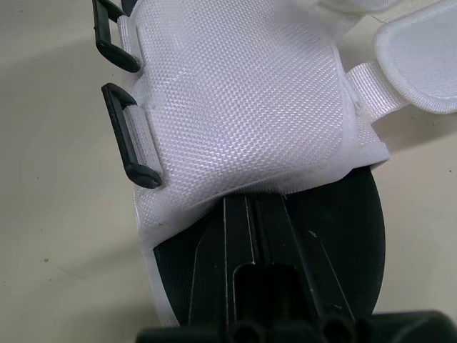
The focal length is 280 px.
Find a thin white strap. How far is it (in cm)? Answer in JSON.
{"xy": [380, 99], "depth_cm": 10.1}
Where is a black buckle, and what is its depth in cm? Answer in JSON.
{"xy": [118, 99], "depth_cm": 8.7}
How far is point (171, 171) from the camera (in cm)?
8.2
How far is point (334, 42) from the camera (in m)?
0.101
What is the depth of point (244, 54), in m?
0.093
